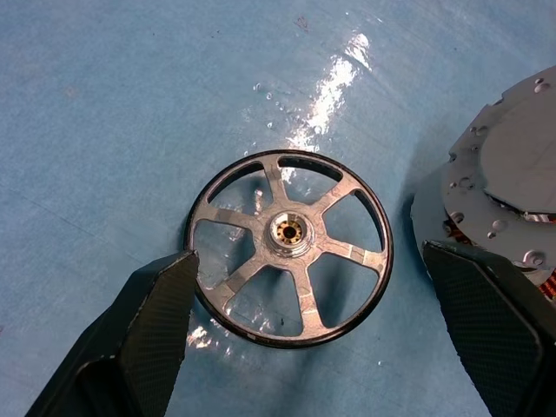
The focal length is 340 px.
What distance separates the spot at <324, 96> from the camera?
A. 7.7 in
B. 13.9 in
A
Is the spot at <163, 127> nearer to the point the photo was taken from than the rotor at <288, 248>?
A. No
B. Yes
A
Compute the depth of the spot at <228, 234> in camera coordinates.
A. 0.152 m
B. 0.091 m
A
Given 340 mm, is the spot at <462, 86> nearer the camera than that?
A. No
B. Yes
B
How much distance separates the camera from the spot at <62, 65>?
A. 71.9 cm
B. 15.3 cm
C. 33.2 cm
B
